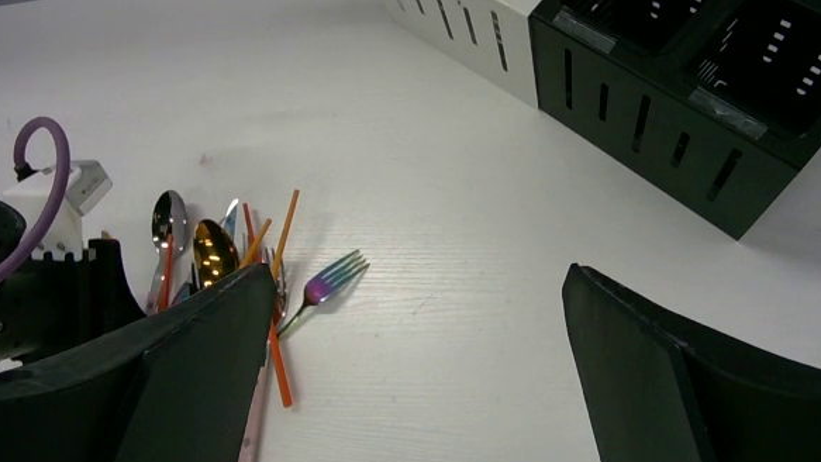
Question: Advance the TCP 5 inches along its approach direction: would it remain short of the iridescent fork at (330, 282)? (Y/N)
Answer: Y

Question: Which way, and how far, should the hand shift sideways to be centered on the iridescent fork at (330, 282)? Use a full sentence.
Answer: The side-to-side move that centers the gripper on the iridescent fork at (330, 282) is 7.2 centimeters to the left.

